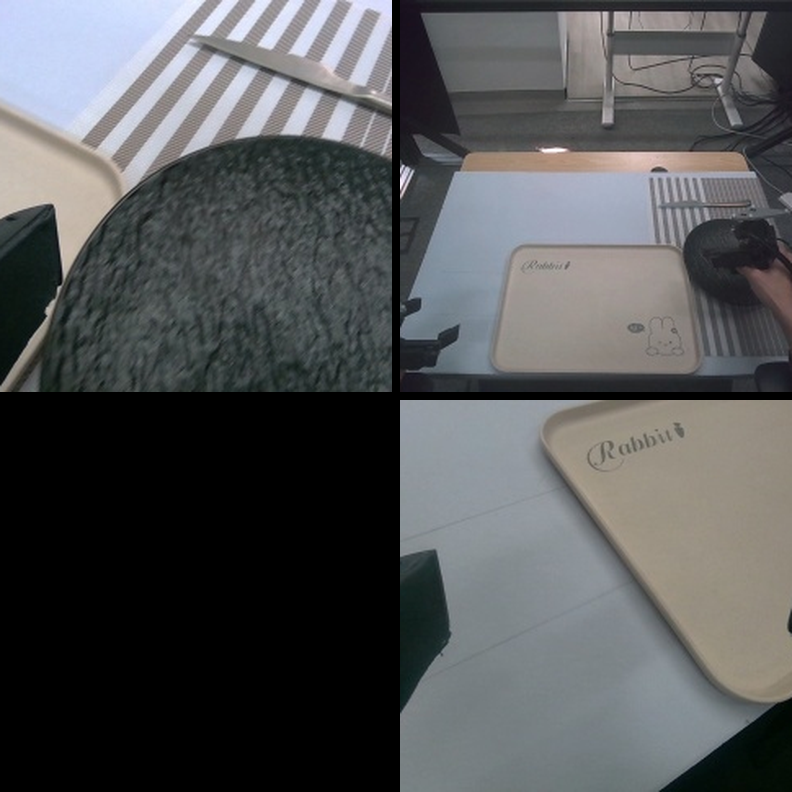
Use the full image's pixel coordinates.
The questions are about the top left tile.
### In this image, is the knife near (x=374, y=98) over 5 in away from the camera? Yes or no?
yes

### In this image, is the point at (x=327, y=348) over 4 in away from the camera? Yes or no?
yes

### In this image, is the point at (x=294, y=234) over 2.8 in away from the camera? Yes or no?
yes

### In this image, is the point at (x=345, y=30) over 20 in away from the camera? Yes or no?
no

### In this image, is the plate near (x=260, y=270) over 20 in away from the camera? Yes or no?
no

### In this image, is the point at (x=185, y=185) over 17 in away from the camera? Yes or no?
no

